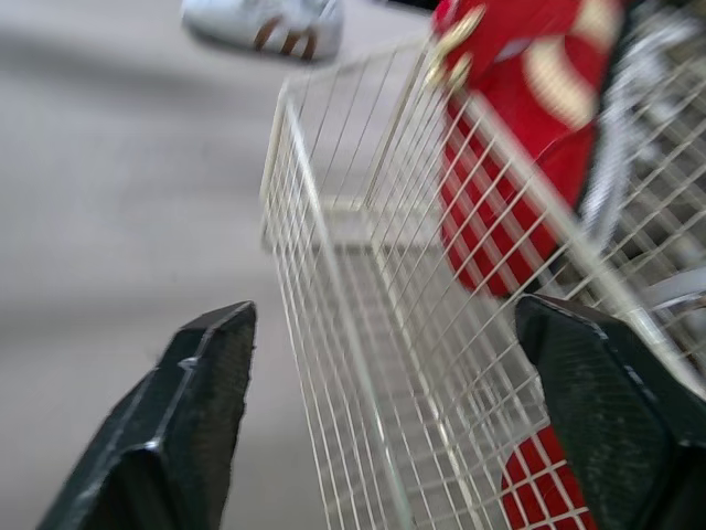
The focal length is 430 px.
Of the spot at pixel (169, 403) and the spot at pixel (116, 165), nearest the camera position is the spot at pixel (169, 403).
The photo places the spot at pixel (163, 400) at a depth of 6.2 cm.
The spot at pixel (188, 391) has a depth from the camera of 6.3 cm.
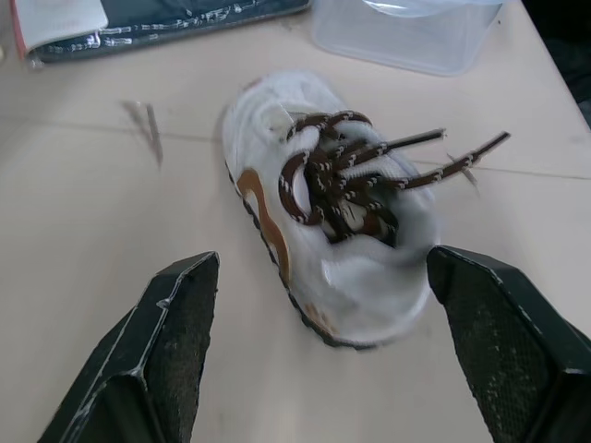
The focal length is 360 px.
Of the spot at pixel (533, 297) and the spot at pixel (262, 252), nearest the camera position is the spot at pixel (533, 297).
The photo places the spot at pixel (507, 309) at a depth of 6.8 cm.
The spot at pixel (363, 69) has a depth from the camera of 27.7 cm.
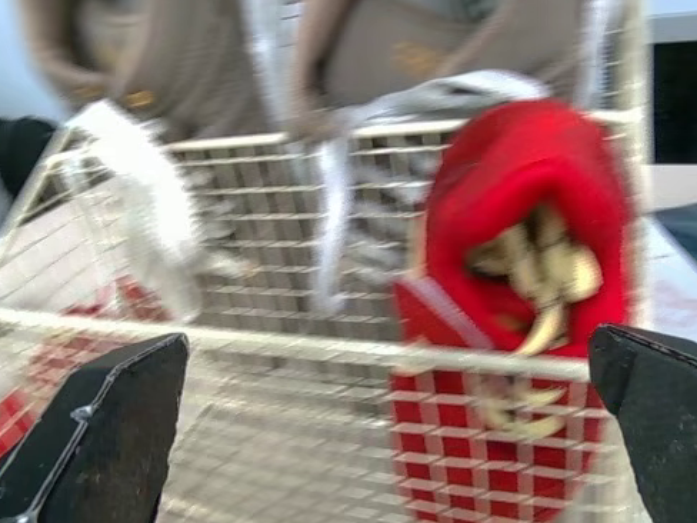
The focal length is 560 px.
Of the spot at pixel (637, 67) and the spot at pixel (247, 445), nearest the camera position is the spot at pixel (637, 67).
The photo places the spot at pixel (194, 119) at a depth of 23.3 cm.
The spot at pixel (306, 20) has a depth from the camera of 18.7 cm.
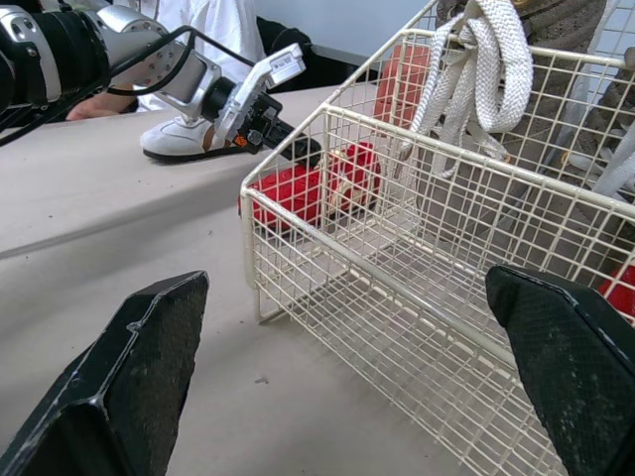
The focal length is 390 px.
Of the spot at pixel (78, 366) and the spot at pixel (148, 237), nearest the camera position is the spot at pixel (78, 366).
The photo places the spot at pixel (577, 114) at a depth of 23.2 cm.
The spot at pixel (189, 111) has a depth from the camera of 38.9 cm.
